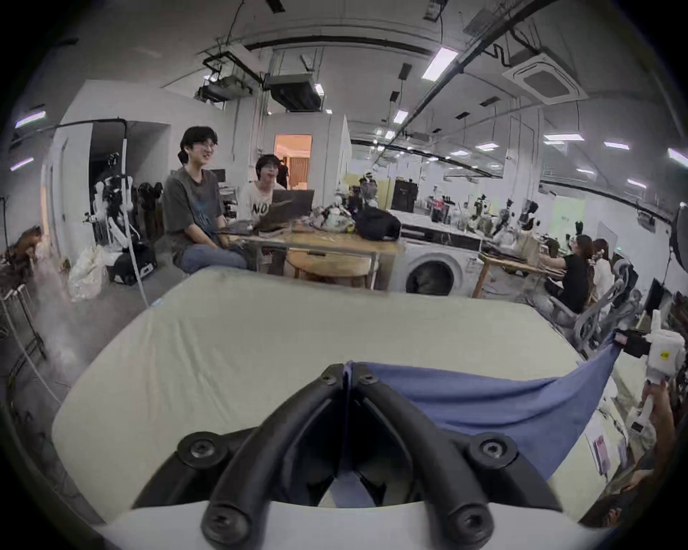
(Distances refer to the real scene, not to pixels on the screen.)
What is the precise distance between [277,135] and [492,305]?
6.374 meters

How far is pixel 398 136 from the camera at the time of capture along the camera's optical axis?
6505 millimetres

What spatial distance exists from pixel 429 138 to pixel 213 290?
895.8cm

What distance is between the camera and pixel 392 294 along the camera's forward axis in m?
0.953

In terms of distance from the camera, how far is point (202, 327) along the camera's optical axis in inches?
21.55

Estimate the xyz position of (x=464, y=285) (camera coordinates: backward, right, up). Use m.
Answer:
(-1.269, 0.840, -0.069)

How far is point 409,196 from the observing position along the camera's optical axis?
7.070m

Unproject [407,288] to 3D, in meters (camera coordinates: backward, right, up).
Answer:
(-1.311, 0.420, -0.082)

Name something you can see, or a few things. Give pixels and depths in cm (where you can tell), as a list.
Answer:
- table (260,352): 51.4 cm
- blue cloth (483,401)

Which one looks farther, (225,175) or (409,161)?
(409,161)

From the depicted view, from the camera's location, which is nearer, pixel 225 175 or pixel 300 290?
pixel 300 290

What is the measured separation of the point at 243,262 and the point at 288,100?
504.6 centimetres

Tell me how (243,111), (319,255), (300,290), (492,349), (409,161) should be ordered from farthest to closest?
(409,161) → (243,111) → (319,255) → (300,290) → (492,349)

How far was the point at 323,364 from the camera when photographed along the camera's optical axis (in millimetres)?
516

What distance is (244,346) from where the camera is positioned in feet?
1.715

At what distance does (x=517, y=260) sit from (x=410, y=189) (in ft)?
21.976

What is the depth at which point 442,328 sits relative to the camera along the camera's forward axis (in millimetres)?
721

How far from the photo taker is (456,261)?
1.192m
